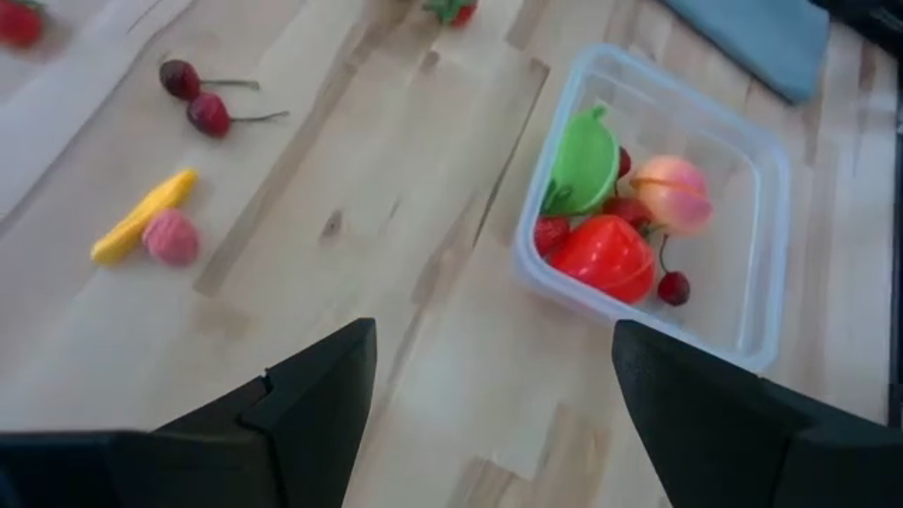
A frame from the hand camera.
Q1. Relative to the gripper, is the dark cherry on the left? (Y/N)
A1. N.

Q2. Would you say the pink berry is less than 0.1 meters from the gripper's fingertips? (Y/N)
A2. N.

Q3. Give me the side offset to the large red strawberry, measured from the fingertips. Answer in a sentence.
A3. With respect to the gripper tips, the lateral displacement of the large red strawberry is 0.078 meters to the right.

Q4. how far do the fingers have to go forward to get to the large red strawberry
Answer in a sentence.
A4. Only counting the approach direction, the large red strawberry is forward of the fingertip plane by 0.151 meters.

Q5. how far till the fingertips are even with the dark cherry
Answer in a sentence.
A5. The remaining forward travel before the fingers are even with the dark cherry is 0.192 meters.

